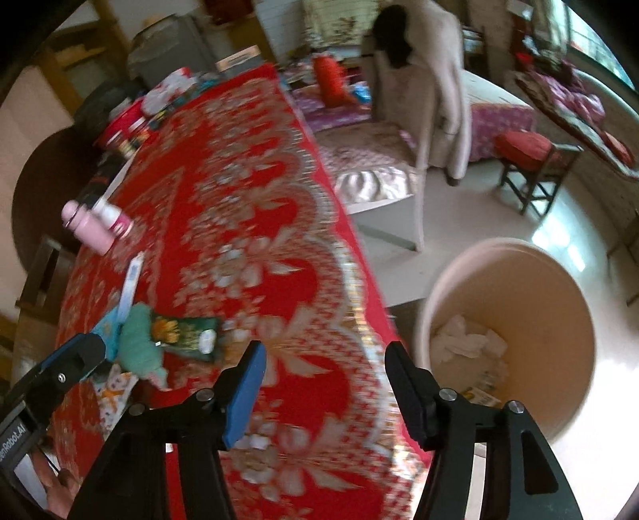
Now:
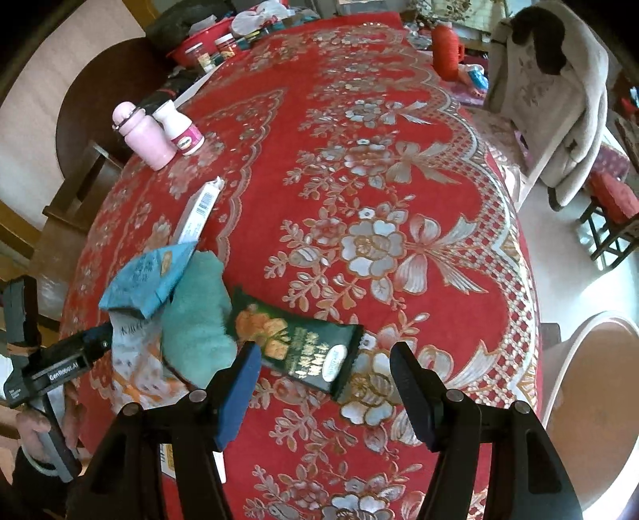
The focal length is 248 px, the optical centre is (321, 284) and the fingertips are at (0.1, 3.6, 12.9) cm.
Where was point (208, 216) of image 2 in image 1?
[138, 279]
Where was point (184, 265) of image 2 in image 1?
[127, 315]
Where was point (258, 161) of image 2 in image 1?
[166, 232]
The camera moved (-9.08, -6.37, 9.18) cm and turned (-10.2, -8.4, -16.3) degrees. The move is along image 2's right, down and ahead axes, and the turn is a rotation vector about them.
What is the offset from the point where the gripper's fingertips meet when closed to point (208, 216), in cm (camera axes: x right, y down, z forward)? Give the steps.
In image 1: (138, 279)
Lens distortion: too large to triangulate
Depth: about 25.5 cm
Right of the camera: about -13.0 cm
Down from the camera: about -7.8 cm
From the fingertips = (right, down, depth) - fingertips = (-13.0, -7.8, 25.5) - (0.1, 3.6, 12.9) = (-13.1, -11.4, 12.6) cm
Would closing now pinch that exact spot? no
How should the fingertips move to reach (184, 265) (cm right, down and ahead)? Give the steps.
In image 1: (127, 315)
Lens distortion: too large to triangulate
Depth: about 18.6 cm
Right of the camera: about -11.6 cm
Down from the camera: about -1.6 cm
From the fingertips = (right, down, depth) - fingertips = (-11.6, -1.6, 18.6) - (0.1, 3.6, 12.9) = (-11.7, -5.2, 5.7) cm
Would closing now pinch that exact spot? no
